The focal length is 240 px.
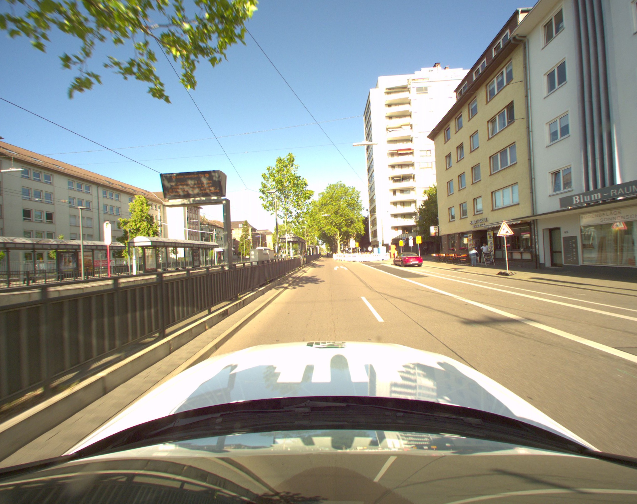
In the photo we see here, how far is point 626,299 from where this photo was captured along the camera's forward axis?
22.0ft

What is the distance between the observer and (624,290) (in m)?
7.77

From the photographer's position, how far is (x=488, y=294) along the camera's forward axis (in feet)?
26.3

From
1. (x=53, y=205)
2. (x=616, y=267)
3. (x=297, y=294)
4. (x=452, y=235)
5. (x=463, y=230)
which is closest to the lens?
(x=297, y=294)

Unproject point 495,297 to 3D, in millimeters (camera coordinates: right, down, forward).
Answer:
(5456, 1466, 7530)

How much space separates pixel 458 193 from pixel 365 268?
1176 centimetres

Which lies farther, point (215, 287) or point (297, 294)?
point (297, 294)

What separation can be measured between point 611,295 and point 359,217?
61.9 meters

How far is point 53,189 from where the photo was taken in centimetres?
4024

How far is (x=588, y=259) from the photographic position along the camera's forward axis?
39.3 ft

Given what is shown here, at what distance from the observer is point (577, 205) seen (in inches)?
475

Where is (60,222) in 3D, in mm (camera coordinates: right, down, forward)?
(-45105, -4711, 40996)

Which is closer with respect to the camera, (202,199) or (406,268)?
(202,199)

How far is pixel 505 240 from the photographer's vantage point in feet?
60.8

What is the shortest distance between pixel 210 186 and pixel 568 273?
53.4 ft

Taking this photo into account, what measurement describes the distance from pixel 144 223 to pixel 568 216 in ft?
190

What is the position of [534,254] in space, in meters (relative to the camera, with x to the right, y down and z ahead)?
(13.11, 0.23, 14.78)

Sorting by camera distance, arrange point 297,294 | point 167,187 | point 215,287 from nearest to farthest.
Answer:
point 215,287
point 167,187
point 297,294

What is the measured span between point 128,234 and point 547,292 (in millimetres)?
58728

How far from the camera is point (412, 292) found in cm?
872

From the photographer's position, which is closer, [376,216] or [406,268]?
[406,268]

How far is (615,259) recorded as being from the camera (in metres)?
10.8

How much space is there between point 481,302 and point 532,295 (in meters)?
2.37
